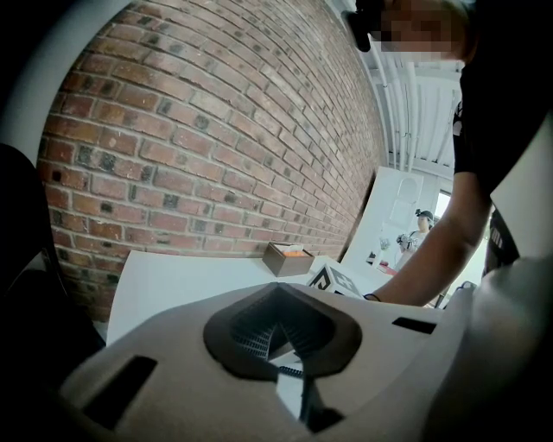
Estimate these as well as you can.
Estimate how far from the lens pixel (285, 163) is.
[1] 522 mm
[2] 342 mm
1
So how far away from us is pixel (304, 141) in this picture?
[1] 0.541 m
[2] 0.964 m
1
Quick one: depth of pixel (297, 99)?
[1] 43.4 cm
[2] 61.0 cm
1
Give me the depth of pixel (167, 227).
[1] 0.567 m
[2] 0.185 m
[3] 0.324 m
3
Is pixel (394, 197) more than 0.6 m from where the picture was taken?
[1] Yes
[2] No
1
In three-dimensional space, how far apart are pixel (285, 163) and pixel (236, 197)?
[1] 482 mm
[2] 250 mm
2
